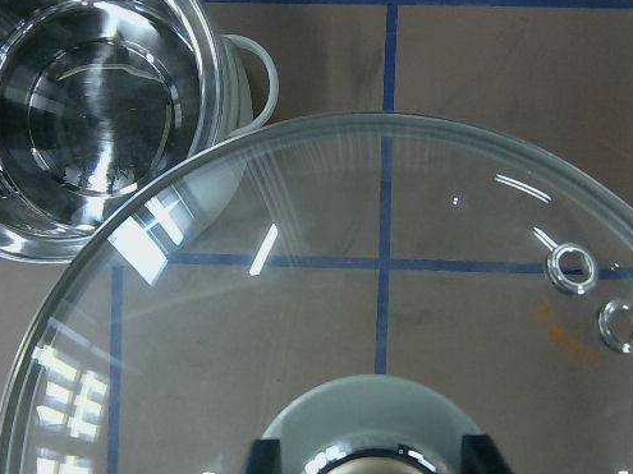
Operator: Camera-to-pixel (74, 148) range?
1. 965 mm 2. 498 mm
Robot: 2
Operator: What's the depth to pixel (293, 10)?
1. 532 mm 2. 337 mm
Robot: 1
Operator: Work out how far pixel (328, 37) is from the camera's viewpoint.
1. 290 mm 2. 531 mm
Robot: 2
Operator: Tell me which of pixel (583, 428) and pixel (600, 263) is more distant from the lens.
1. pixel (600, 263) 2. pixel (583, 428)
Robot: 2
Operator: Does pixel (155, 234) or pixel (599, 459) sit farther from the camera?
1. pixel (155, 234) 2. pixel (599, 459)
Robot: 2
